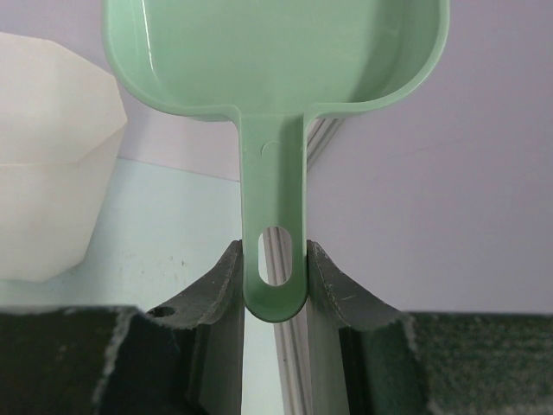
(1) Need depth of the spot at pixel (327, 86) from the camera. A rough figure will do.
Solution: The camera is 6 inches from the spot at pixel (327, 86).
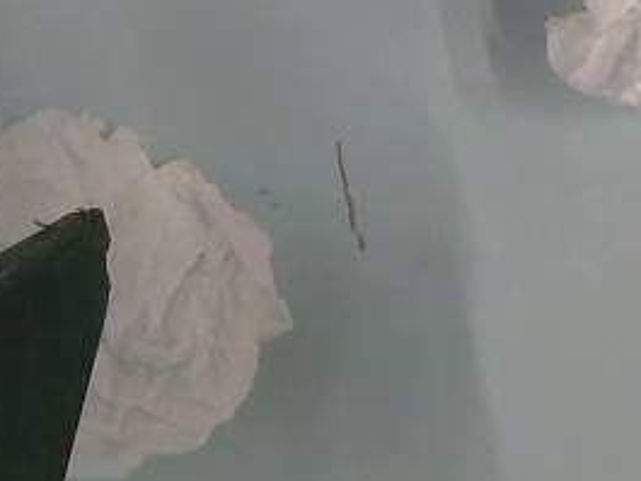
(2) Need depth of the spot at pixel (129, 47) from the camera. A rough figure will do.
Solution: The camera is 9 inches from the spot at pixel (129, 47).
